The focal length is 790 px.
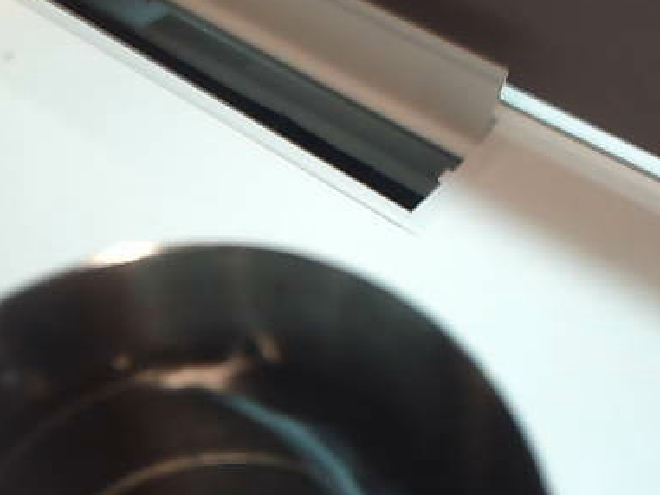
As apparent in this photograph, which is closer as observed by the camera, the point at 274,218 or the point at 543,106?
the point at 274,218

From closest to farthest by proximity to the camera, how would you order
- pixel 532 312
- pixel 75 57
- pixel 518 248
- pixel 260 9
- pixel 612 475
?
pixel 612 475, pixel 532 312, pixel 518 248, pixel 75 57, pixel 260 9

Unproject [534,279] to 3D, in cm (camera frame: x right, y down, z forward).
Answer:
(11.7, 1.8, 45.1)

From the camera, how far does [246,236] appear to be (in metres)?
0.45

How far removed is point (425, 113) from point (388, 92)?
3.1 cm

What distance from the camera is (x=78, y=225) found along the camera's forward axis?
1.448ft

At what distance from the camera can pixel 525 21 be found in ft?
1.62

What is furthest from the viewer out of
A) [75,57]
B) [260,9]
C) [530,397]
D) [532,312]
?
[260,9]

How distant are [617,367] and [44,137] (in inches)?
14.15

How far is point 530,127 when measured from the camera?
1.801 feet

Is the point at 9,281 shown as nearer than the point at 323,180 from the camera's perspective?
Yes

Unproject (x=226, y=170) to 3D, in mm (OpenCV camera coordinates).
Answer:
(-64, -48, 485)

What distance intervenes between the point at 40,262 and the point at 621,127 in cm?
35.8

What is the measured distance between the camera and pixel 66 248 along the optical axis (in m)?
0.43

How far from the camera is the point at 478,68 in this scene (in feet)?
1.65

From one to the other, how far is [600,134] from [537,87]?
65 millimetres

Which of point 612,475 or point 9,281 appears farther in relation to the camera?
point 9,281

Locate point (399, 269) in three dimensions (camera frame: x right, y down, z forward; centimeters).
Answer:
(3.9, 1.2, 44.5)

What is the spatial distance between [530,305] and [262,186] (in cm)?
17.3

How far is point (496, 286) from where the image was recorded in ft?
1.46

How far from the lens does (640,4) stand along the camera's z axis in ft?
1.45

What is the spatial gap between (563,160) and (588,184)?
2.5cm

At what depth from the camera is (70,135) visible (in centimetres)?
49.1
